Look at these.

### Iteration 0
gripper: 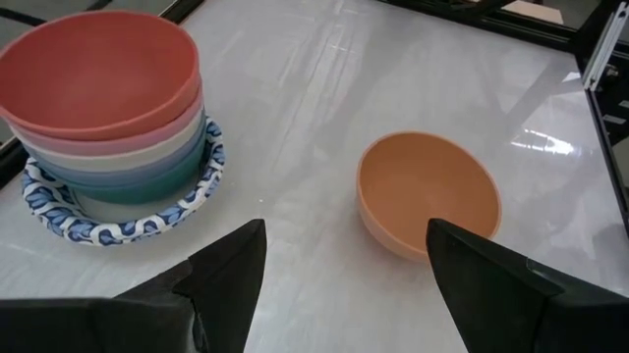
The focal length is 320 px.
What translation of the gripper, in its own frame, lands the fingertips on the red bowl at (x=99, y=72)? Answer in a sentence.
Your fingertips get to the red bowl at (x=99, y=72) if you move the hand 22.8 centimeters to the left, 4.9 centimeters up and 23.5 centimeters forward.

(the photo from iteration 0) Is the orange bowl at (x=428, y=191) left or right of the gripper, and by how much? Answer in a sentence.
Measured sideways from the fingers, the position of the orange bowl at (x=428, y=191) is 12.7 centimeters to the right.


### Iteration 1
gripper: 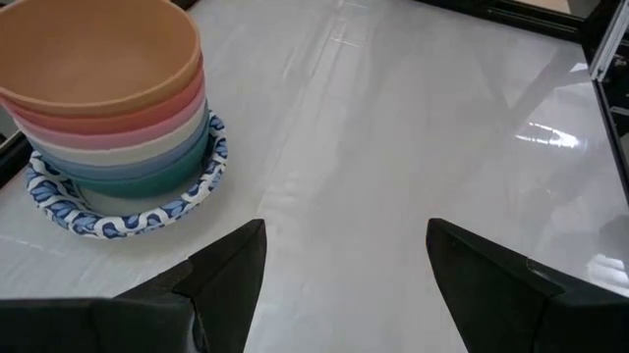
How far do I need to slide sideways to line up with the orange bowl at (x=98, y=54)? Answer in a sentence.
The lateral shift required before the jaws line up with the orange bowl at (x=98, y=54) is 22.3 centimeters to the left.

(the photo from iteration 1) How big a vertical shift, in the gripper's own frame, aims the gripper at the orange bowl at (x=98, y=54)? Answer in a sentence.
The up/down offset of the orange bowl at (x=98, y=54) from the tool axis, in the gripper frame, is 6.7 centimeters up.

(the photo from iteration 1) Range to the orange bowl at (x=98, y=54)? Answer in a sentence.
The orange bowl at (x=98, y=54) is at a depth of 30.6 centimeters.

